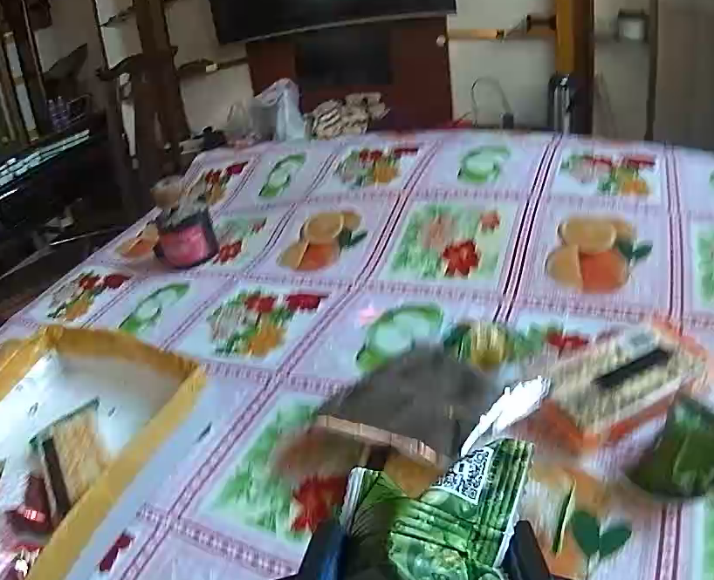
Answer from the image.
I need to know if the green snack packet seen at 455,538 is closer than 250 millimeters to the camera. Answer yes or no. Yes.
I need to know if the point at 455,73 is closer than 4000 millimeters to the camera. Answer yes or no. Yes.
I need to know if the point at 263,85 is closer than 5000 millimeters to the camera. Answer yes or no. Yes.
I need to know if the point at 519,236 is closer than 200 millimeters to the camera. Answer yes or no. No.
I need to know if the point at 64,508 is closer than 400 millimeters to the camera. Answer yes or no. Yes.
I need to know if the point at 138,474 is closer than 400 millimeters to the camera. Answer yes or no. Yes.
